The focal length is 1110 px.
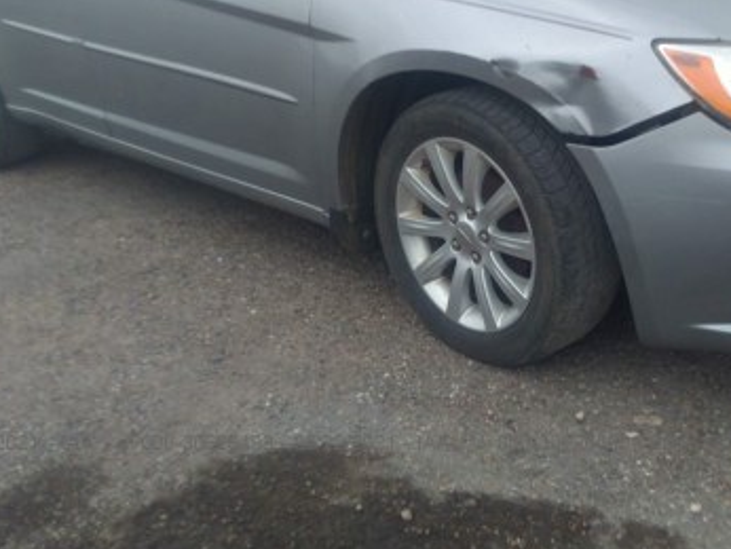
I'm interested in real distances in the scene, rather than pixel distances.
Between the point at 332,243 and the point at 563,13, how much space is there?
1650 millimetres

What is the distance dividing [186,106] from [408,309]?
100cm

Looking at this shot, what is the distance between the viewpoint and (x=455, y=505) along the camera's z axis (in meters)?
2.51

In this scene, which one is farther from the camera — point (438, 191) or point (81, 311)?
point (81, 311)

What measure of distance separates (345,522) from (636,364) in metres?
0.98

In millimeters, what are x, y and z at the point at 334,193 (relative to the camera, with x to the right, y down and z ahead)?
(-89, -240, 3301)

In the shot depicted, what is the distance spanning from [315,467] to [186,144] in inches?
58.7

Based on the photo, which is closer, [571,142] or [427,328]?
[571,142]

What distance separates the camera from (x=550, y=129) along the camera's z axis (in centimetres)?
267

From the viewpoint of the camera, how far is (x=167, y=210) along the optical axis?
452cm

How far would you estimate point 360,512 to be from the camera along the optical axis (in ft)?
8.28

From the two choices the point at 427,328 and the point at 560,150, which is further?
the point at 427,328

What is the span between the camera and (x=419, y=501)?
2.53 m

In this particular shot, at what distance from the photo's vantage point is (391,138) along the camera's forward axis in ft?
10.1

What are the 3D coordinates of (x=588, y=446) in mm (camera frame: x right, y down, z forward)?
(536, 414, 2675)

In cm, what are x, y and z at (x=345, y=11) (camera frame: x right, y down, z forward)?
(-6, -72, 305)

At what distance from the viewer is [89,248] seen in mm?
4201

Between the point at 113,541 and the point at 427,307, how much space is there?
108cm

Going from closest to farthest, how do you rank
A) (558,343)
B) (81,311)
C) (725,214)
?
(725,214) → (558,343) → (81,311)

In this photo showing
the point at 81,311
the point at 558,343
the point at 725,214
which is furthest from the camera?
the point at 81,311

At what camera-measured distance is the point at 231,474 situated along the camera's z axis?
8.91 ft

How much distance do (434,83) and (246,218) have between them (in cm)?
153

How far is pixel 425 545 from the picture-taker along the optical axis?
7.84 feet
